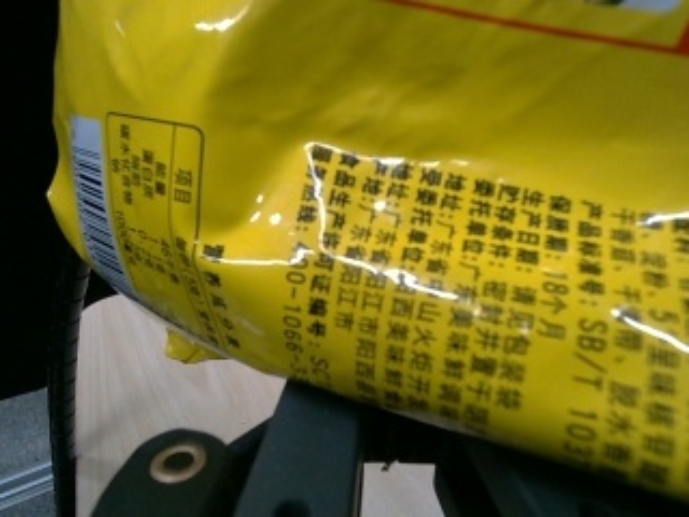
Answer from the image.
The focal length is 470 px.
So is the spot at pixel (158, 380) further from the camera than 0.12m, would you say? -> Yes
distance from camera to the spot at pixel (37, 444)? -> About 111.1cm
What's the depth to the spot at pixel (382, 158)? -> About 6.4cm
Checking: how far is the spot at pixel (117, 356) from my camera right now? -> About 30.6cm
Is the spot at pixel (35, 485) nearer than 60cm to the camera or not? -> No
